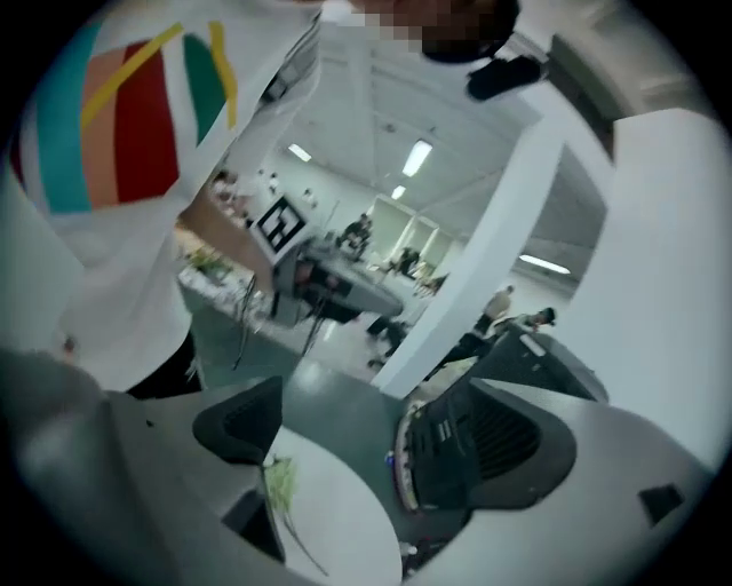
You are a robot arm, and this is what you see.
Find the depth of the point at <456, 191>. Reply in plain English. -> 2845 mm from the camera.
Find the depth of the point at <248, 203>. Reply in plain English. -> It's roughly 1381 mm from the lens.
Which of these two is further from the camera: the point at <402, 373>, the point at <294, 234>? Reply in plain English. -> Probably the point at <402, 373>.
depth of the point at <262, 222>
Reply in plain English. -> It's 164 mm away.
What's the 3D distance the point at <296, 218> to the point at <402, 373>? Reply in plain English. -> That's roughly 1273 mm.
